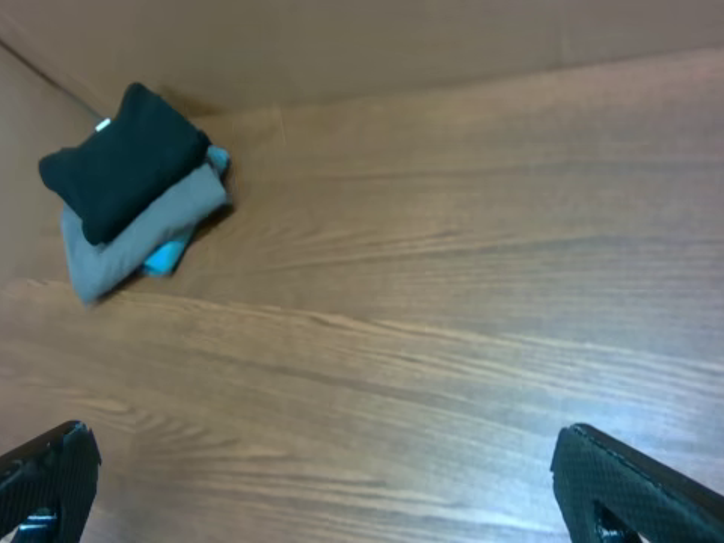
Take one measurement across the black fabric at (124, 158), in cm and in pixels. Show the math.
Physical span ≈ 21.4 cm
Endpoints: (70, 205), (178, 113)
Span in pixels = sqrt((178 - 70)^2 + (205 - 113)^2) = 142 px
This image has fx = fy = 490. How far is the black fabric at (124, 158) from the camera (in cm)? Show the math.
Distance from the camera = focal length * physical span / span in pixels = 490 * 21.4 / 142 = 73.8 cm
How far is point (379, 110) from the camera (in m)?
0.733
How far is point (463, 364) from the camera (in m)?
0.490
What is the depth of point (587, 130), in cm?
56.3
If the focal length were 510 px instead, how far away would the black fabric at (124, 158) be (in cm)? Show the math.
Distance from the camera = focal length * physical span / span in pixels = 510 * 21.4 / 142 = 76.9 cm
